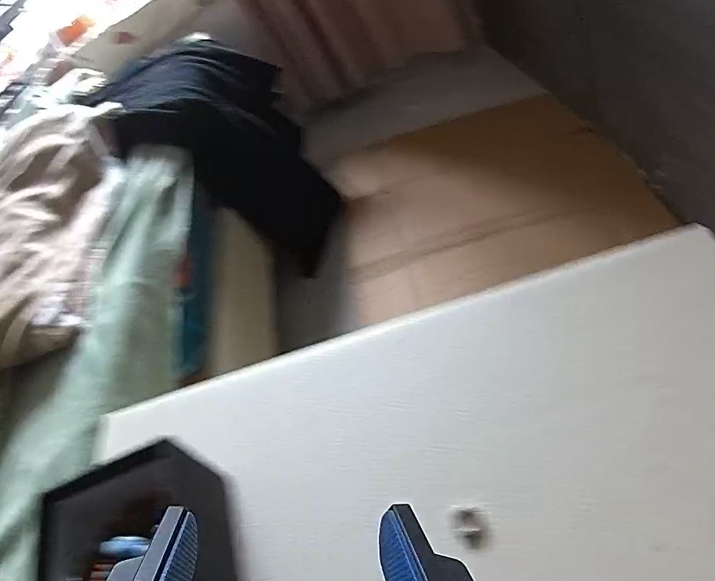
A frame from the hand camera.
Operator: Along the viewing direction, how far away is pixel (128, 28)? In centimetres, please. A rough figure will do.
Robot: Depth: 131 centimeters.
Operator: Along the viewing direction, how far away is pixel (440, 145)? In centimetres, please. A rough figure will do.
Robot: Depth: 119 centimeters.
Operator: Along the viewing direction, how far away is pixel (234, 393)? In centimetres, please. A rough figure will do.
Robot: Depth: 29 centimeters.
